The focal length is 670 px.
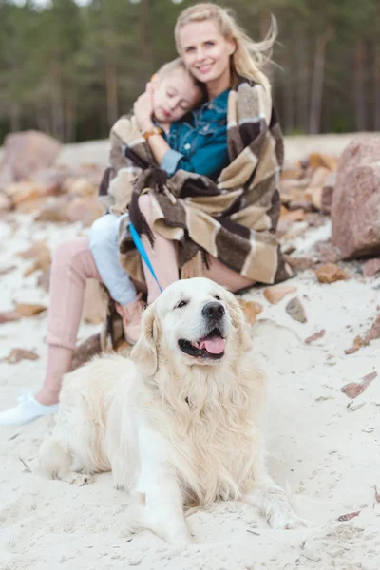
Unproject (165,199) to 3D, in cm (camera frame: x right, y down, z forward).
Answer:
(-13, -45, 352)

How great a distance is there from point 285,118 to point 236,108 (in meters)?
24.1

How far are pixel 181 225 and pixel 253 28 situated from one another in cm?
1784

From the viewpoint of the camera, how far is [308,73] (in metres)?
23.7

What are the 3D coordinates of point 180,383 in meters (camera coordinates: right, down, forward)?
(-0.04, 0.37, 2.52)

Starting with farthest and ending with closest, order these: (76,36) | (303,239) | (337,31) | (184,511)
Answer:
1. (76,36)
2. (337,31)
3. (303,239)
4. (184,511)

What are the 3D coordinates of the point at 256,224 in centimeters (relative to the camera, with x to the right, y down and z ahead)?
(38, -34, 382)

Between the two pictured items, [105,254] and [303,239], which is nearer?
[105,254]

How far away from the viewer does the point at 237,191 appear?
12.1ft

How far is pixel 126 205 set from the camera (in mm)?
3693

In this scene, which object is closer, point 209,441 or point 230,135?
point 209,441

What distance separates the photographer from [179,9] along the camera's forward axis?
77.4 ft

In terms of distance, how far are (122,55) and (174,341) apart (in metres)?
23.6

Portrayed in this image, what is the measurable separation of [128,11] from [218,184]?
71.5 ft

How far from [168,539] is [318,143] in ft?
45.4

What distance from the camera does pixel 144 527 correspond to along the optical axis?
2.30 metres

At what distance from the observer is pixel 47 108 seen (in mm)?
30328

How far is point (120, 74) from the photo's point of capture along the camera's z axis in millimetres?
25500

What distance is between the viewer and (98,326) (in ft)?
16.2

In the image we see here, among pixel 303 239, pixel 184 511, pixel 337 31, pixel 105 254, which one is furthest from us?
pixel 337 31

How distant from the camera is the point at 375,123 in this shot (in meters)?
24.7

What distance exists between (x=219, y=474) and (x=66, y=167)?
870cm

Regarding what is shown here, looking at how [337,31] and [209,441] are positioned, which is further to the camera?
[337,31]
